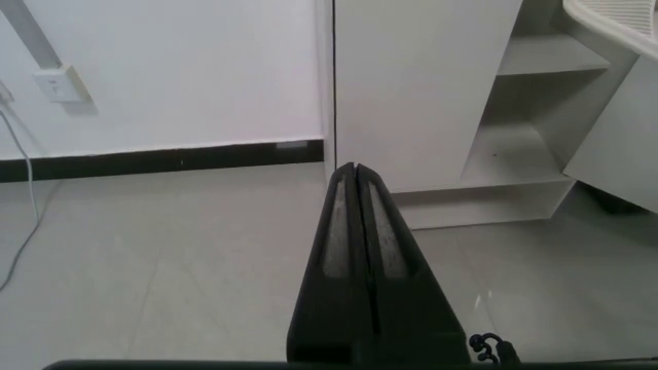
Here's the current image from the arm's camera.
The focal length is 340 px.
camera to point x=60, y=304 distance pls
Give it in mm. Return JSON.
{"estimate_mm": 601}

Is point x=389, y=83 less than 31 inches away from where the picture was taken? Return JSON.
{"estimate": true}

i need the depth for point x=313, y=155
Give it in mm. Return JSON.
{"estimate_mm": 824}

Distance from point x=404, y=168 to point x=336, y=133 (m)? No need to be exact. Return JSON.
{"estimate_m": 0.14}

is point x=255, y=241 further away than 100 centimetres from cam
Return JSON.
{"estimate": false}

